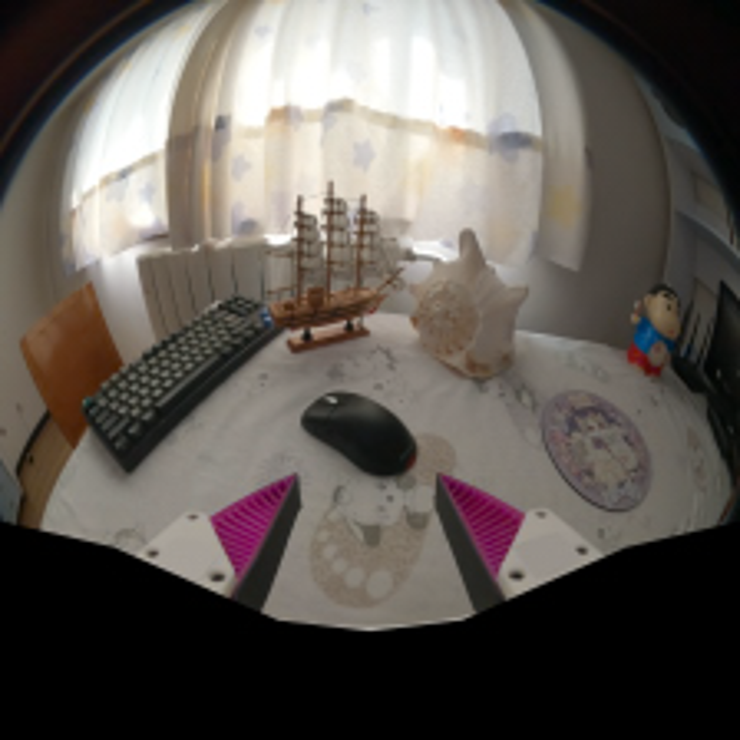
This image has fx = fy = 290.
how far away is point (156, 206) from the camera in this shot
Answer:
63.1 centimetres.
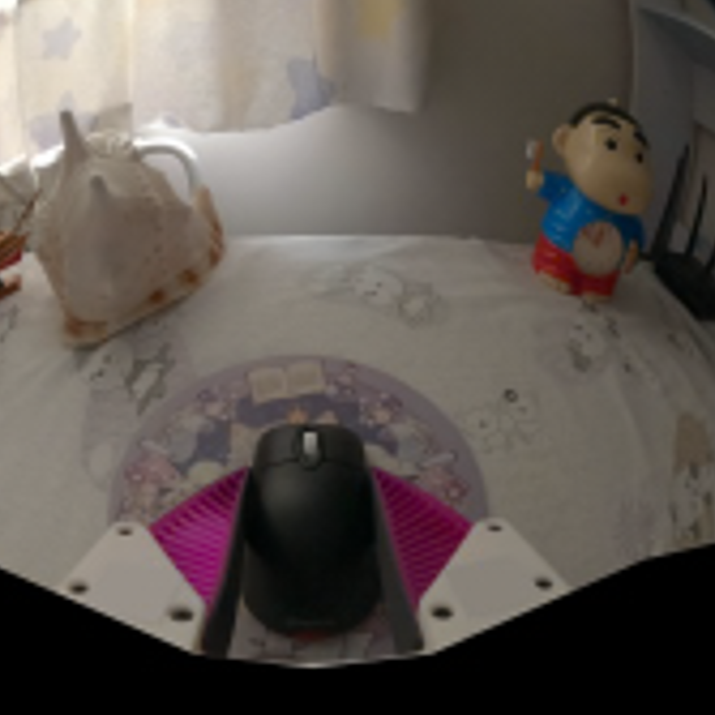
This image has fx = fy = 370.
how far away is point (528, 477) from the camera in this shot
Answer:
22.2 centimetres.
